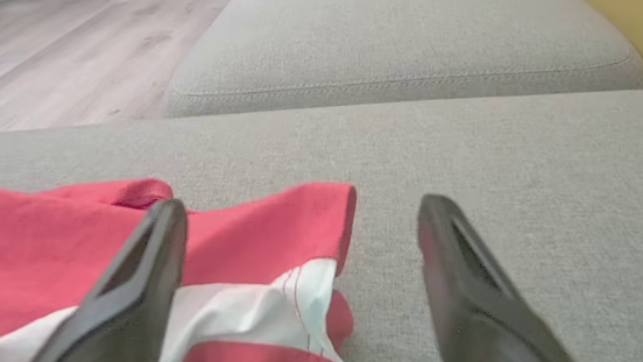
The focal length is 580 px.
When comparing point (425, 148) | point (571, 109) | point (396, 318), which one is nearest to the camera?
point (396, 318)

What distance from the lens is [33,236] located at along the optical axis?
0.821 feet

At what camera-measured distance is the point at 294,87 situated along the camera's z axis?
0.626 metres

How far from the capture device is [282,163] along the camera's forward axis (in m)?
0.367

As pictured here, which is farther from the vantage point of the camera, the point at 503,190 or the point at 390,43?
the point at 390,43

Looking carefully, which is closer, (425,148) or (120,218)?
(120,218)

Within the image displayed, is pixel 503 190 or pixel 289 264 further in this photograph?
pixel 503 190

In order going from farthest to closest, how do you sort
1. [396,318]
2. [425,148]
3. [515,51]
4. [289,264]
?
[515,51] > [425,148] > [396,318] > [289,264]

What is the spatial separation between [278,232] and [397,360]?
0.069 meters

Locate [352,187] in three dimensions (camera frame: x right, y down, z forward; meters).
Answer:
(0.012, 0.003, 0.219)

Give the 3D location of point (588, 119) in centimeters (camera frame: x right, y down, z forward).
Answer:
(18.4, -4.3, 40.3)

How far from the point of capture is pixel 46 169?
398 mm

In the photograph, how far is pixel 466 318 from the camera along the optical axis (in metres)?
0.083

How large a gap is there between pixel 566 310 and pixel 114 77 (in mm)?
1758

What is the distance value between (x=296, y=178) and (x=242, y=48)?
1.270 ft

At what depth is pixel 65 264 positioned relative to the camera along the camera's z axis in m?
0.246

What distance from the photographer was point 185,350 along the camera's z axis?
0.213m

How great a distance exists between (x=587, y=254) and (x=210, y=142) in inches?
10.07

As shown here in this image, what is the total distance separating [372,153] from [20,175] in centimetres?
24.7

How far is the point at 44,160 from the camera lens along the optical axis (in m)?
0.416

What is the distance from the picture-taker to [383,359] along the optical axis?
0.229 m

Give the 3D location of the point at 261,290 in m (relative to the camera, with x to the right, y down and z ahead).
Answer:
(-0.022, 0.040, 0.212)

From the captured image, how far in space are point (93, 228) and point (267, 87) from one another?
401 mm
